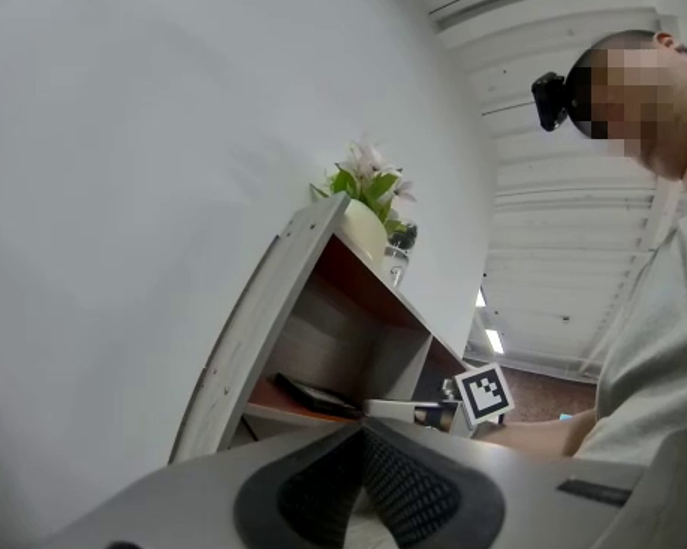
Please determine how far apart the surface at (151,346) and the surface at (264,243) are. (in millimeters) 222 millimeters
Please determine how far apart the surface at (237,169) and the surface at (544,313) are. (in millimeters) 4053 millimeters
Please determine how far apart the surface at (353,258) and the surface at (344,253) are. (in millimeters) 13 millimeters
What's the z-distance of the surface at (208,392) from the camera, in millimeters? 234 millimeters
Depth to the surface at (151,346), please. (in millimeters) 235 millimeters
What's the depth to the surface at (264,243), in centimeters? 35.0 centimeters
